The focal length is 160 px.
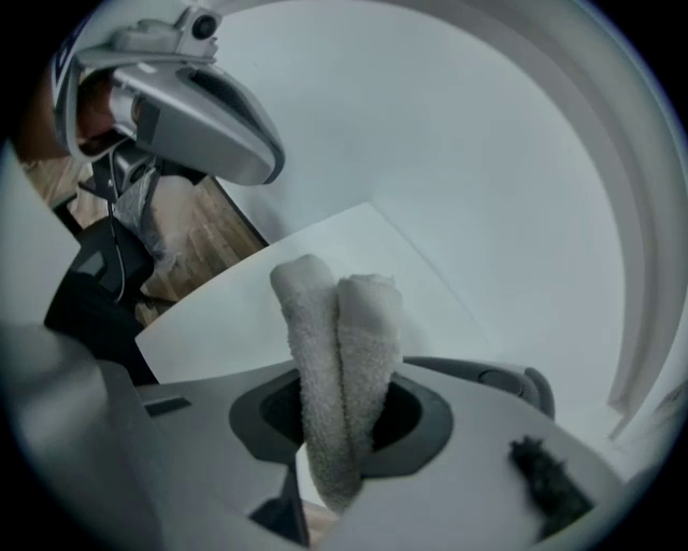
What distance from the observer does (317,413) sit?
0.065 meters

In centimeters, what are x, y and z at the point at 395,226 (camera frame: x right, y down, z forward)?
(16.1, -14.7, 48.8)

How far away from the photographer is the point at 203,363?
0.476ft

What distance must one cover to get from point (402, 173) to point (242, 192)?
1.158 meters

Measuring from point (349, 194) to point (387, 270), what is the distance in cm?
32.0

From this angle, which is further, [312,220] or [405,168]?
[312,220]

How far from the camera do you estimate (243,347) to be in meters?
0.179

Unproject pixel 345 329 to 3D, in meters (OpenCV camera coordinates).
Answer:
(0.001, 0.026, 0.073)

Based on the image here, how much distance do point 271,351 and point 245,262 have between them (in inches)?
5.46

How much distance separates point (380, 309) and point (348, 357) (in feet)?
0.087

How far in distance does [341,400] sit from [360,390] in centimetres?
1.3

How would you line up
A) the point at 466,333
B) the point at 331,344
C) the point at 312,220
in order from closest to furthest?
the point at 331,344 → the point at 466,333 → the point at 312,220

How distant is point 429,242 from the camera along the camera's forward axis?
0.443 meters

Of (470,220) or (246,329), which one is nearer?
(246,329)

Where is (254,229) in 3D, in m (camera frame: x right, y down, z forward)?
(-0.684, -0.330, 1.122)

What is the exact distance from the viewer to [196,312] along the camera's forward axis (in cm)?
16.5

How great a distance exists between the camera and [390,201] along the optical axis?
456mm

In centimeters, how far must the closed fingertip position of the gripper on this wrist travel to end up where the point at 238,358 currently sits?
15.1

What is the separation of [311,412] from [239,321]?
0.175 m

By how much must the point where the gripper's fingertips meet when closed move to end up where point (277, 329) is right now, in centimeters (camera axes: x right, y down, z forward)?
(-8.5, 2.6, 10.3)

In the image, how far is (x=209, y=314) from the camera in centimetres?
17.3

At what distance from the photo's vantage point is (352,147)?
0.433 meters

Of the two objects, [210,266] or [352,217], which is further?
[210,266]

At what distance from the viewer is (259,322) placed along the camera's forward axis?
0.202m

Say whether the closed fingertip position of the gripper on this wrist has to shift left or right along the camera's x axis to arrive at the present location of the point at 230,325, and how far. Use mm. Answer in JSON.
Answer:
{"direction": "left", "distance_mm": 142}

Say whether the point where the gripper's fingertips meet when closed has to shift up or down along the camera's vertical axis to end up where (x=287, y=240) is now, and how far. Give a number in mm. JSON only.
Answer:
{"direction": "up", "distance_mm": 113}

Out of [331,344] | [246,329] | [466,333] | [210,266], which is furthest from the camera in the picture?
[210,266]
